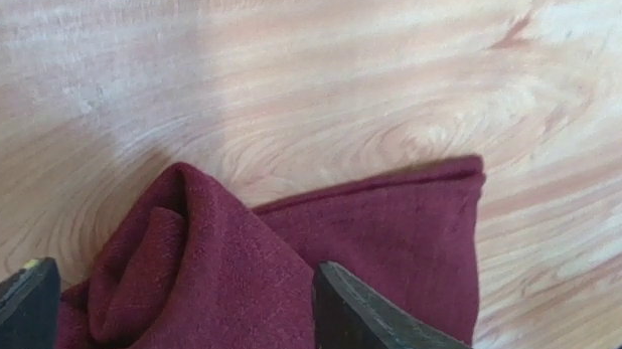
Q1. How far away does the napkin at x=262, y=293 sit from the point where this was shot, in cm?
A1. About 20.6 cm.

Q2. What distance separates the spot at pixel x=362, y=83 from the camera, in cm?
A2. About 24.0 cm.

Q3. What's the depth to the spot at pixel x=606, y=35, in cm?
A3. About 32.7 cm.

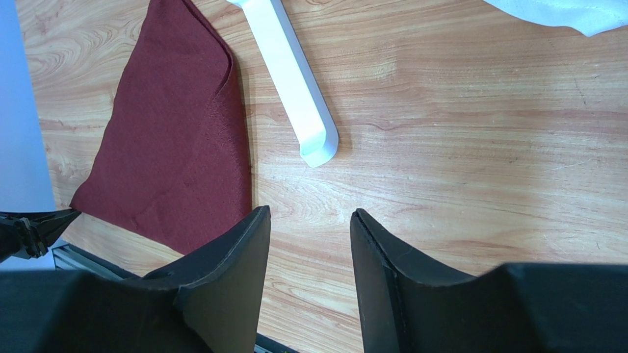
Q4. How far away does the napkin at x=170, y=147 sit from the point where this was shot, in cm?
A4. About 41.2 cm.

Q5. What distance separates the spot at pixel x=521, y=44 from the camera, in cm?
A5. About 19.4 cm.

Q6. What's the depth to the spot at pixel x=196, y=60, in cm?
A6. About 35.4 cm.

